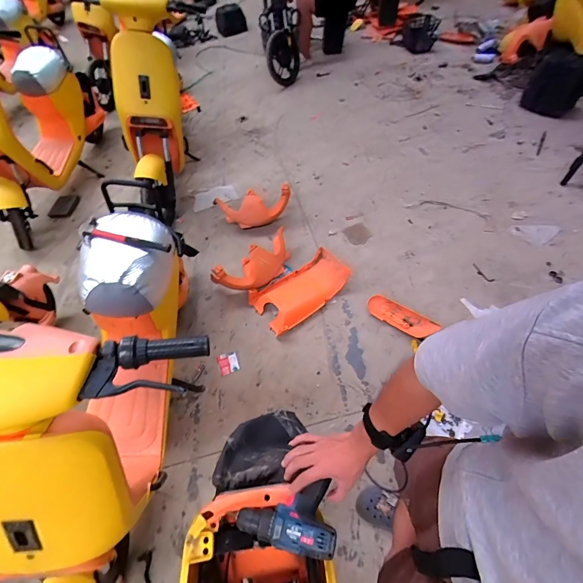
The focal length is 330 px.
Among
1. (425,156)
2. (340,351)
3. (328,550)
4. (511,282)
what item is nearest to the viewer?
(328,550)

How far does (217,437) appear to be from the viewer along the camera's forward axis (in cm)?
130.2

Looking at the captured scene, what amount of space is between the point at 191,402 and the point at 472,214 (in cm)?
189.0

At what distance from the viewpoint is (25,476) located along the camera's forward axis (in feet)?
2.140

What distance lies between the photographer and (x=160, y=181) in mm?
1817

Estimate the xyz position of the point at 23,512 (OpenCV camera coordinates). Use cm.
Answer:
(-51.9, 42.9, 64.0)

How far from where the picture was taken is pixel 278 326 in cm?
158.8

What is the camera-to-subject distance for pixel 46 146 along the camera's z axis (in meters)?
2.192

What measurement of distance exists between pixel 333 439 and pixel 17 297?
53.12 inches

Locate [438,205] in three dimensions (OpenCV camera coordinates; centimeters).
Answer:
(94.5, -55.0, 208.4)

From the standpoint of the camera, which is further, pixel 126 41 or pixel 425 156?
pixel 425 156

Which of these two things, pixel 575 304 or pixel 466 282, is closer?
pixel 575 304

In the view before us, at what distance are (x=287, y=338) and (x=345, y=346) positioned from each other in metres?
0.268

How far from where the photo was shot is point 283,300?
159.4cm

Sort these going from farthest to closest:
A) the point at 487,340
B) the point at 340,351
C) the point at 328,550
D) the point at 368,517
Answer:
1. the point at 340,351
2. the point at 368,517
3. the point at 328,550
4. the point at 487,340

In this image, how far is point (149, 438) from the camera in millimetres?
1109

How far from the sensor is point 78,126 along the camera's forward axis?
2.269 m

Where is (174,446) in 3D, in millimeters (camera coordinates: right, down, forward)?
(-467, 619, 1308)

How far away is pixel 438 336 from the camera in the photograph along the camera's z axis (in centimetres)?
39.0

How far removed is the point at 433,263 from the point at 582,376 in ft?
5.425

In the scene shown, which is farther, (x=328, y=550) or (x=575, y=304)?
(x=328, y=550)

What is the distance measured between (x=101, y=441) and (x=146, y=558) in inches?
32.06

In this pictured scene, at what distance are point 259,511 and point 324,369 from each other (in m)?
0.850
